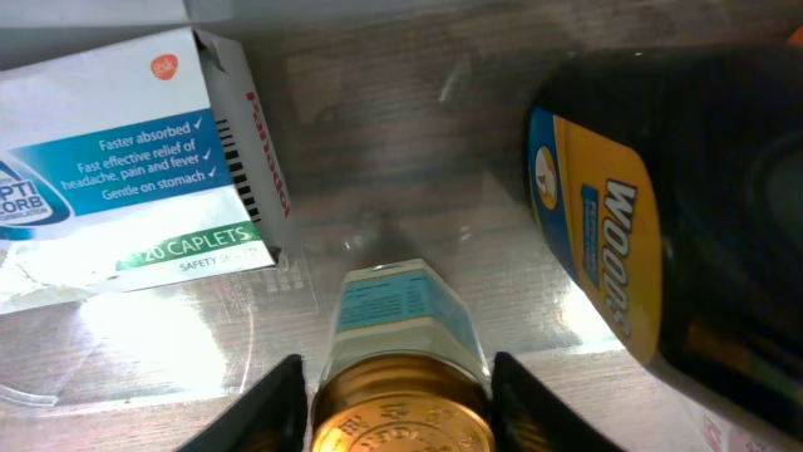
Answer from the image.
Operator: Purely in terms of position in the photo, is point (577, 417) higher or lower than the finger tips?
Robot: lower
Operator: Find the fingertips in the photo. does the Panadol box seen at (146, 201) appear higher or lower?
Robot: higher
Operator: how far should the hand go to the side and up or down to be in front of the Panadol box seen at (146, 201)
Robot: 0.049m to the left / 0.042m up
